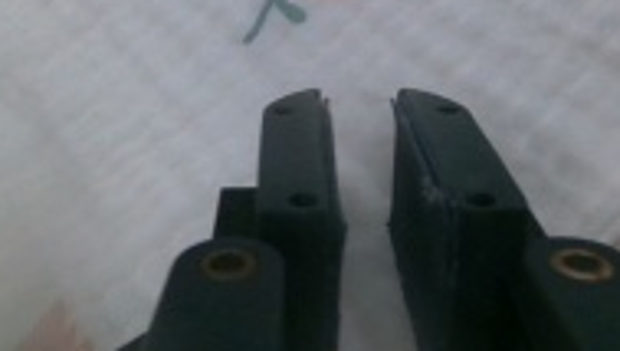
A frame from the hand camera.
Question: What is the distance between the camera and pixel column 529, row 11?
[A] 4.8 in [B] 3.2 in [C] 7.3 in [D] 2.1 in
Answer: A

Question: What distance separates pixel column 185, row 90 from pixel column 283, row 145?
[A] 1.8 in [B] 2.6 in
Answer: A

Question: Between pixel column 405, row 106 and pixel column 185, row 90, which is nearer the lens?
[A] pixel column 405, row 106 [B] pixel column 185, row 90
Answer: A

